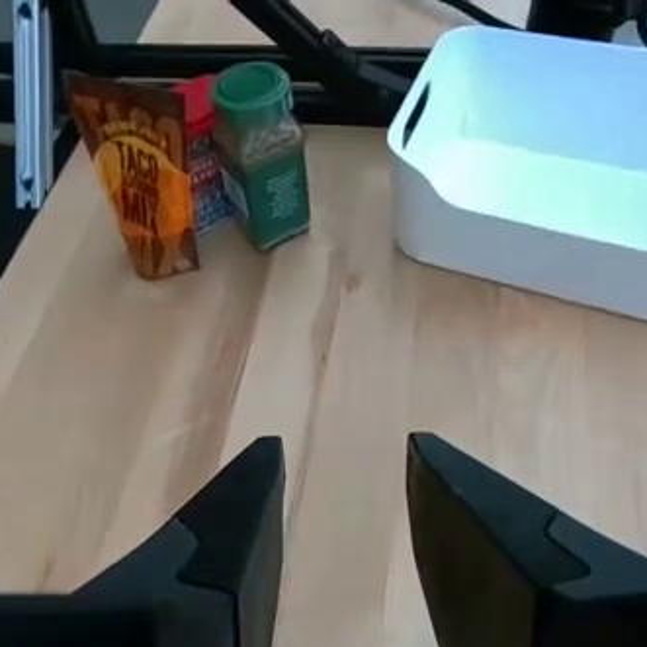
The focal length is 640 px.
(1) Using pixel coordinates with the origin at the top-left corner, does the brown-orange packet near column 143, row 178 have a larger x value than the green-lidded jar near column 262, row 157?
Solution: no
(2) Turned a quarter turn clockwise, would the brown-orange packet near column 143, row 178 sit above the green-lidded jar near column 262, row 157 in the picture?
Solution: yes
